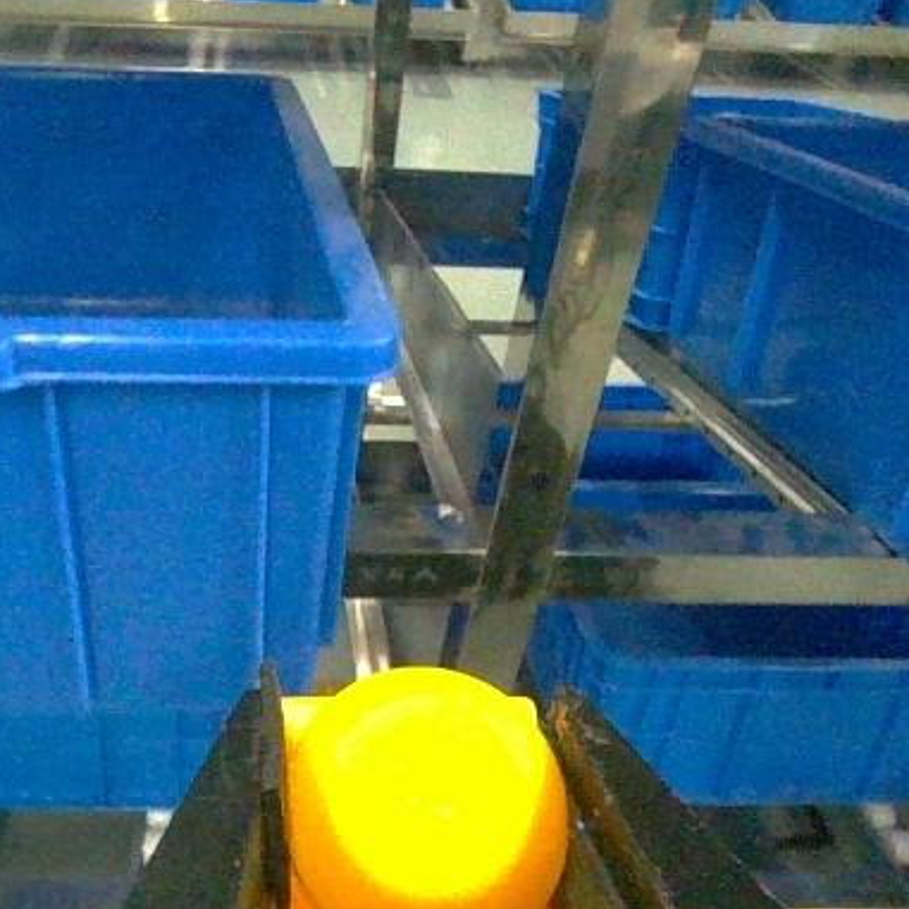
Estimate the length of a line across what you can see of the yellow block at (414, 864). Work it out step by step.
True size ~ 2.5 cm
Endpoints: (289, 864), (564, 864)
Size in pixels = 564 - 289 = 275 px
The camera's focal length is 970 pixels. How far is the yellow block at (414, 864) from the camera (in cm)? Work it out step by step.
Depth = focal length * true size / size in pixels = 970 * 2.5 / 275 = 8.8 cm
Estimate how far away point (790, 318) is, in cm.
61.4
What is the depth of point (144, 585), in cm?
34.3
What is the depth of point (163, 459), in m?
0.311
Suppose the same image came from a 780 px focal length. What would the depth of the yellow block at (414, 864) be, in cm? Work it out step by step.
Depth = focal length * true size / size in pixels = 780 * 2.5 / 275 = 7.1 cm
